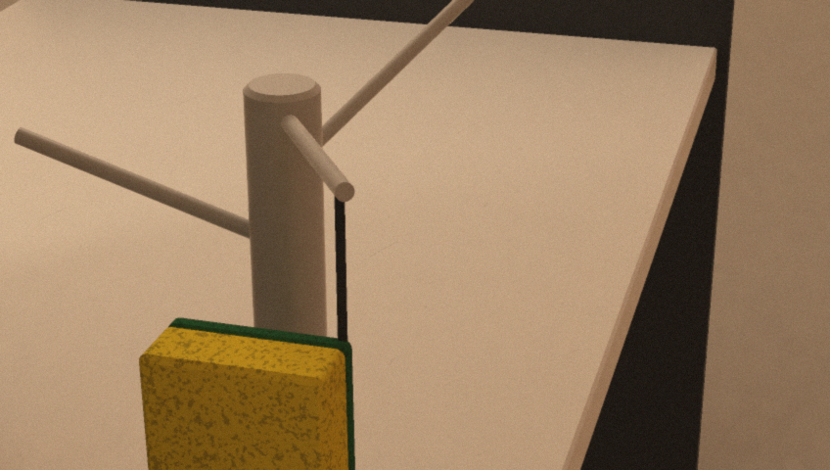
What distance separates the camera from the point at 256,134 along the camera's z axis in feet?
1.95

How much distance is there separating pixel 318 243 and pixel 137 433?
299 millimetres

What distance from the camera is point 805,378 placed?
221.3cm

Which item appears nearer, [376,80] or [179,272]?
[376,80]

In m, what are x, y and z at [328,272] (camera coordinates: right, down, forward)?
(-0.054, 0.023, 1.050)

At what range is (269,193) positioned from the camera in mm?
600

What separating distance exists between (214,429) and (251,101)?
0.411ft

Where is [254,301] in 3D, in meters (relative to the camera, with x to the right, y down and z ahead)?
(-0.059, 0.024, 0.625)

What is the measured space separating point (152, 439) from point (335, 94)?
836 mm

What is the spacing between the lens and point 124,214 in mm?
1132

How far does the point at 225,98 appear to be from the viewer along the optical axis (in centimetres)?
134.2

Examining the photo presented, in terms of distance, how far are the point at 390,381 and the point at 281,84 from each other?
0.35m

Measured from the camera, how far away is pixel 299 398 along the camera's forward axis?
511mm

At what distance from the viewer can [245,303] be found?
1.01 m

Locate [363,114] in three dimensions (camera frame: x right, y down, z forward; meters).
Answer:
(-0.040, -0.094, 1.309)

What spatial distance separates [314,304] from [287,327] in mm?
13

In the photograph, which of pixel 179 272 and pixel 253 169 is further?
pixel 179 272

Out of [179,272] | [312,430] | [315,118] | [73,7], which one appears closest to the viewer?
[312,430]

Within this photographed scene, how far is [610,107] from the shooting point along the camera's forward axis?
1322 mm

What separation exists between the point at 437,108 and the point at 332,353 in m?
0.81

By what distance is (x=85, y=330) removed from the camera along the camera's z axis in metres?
0.98

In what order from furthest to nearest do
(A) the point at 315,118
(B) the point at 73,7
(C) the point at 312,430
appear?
(B) the point at 73,7, (A) the point at 315,118, (C) the point at 312,430
